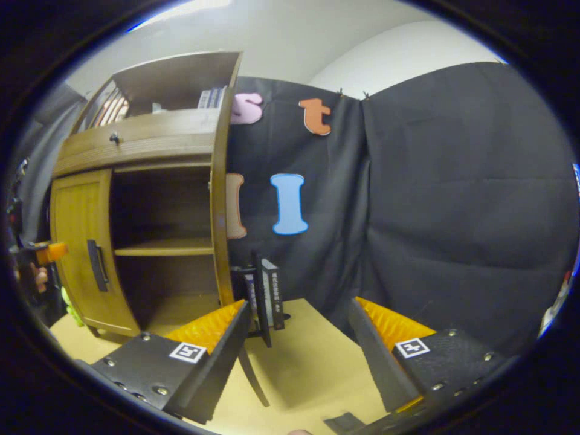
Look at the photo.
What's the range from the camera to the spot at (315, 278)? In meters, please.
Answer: 0.96 meters
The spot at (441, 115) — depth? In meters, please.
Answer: 0.58 meters
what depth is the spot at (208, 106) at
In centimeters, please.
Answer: 62 centimeters
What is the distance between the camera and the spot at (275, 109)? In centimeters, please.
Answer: 90 centimeters
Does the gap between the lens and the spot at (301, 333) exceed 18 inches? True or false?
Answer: True
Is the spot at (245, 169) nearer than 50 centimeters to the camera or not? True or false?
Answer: False
